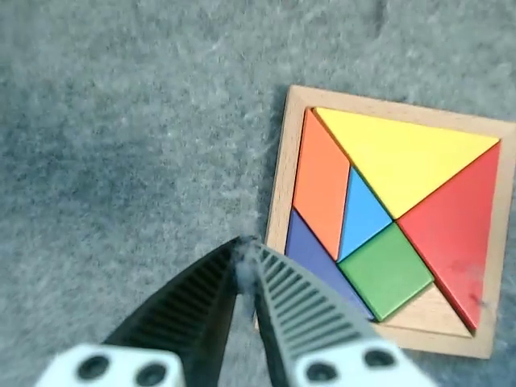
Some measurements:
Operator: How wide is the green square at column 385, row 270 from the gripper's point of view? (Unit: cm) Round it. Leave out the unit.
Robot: 4
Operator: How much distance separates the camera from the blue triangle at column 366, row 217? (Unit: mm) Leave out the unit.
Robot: 181
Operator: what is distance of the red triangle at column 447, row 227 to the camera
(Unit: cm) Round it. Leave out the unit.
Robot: 18
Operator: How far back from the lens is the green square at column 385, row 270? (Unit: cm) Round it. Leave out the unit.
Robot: 18
